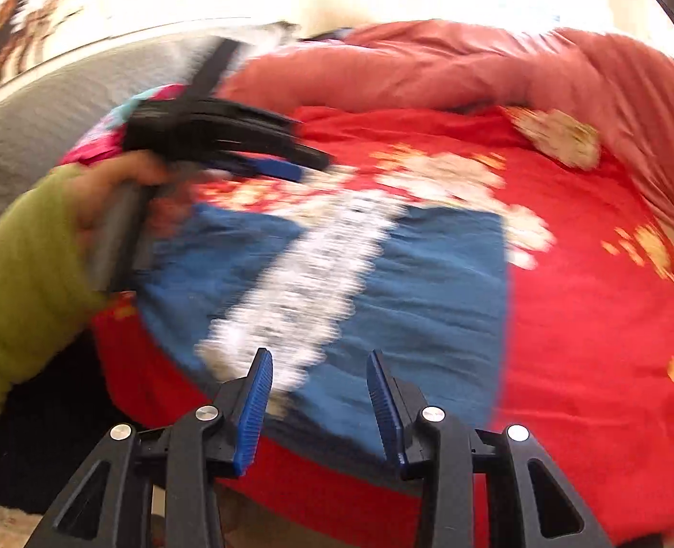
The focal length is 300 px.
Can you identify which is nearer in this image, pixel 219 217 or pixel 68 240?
pixel 68 240

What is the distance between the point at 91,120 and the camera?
0.691 m

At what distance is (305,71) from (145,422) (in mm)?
792

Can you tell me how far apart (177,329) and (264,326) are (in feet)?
0.234

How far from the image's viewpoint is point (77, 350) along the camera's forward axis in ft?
0.675

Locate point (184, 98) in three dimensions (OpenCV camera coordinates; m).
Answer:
(-0.096, -0.116, 0.148)

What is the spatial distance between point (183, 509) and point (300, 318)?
146 millimetres

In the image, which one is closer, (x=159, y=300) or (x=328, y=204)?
(x=159, y=300)

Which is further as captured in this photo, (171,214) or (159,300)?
(159,300)

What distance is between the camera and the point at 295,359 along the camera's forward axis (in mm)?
162

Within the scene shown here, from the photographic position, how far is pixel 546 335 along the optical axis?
0.158 metres

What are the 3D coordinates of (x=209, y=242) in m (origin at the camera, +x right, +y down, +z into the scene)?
(-0.119, -0.031, 0.259)

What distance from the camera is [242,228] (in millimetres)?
278

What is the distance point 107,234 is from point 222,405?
0.149 meters

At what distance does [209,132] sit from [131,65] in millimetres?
1267

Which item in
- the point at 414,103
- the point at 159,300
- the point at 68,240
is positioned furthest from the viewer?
the point at 414,103

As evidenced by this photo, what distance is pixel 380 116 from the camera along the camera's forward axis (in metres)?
0.554

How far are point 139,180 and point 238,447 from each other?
17.3cm

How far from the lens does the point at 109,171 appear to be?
0.462 feet

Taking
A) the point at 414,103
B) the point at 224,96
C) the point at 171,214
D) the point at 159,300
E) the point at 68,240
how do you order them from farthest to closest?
the point at 224,96, the point at 414,103, the point at 159,300, the point at 171,214, the point at 68,240

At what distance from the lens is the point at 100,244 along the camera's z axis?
0.146m

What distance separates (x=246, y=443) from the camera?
0.224ft

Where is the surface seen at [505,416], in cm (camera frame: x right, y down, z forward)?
(9.3, 7.6, 12.7)
